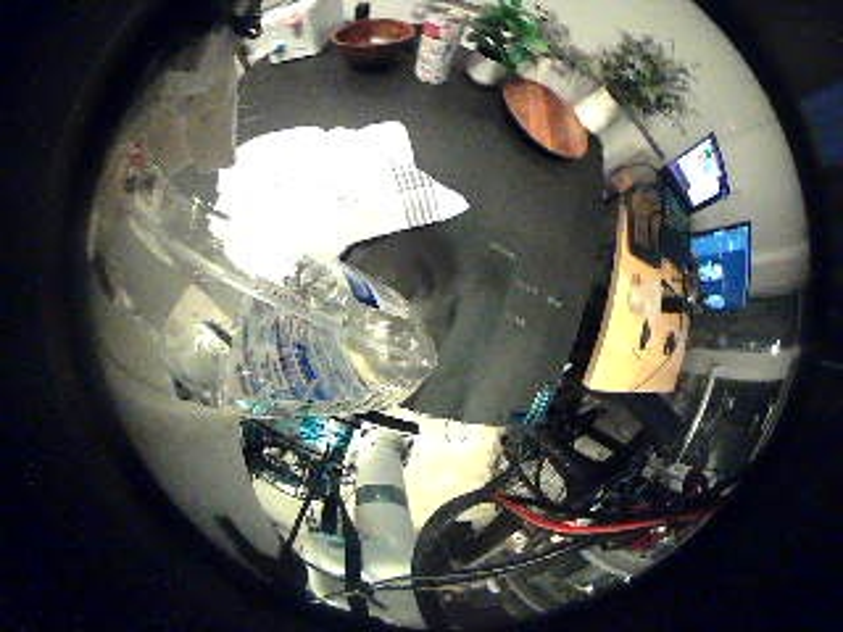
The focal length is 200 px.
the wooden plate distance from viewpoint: 38 centimetres
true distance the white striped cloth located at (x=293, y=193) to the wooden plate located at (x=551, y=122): 56 centimetres
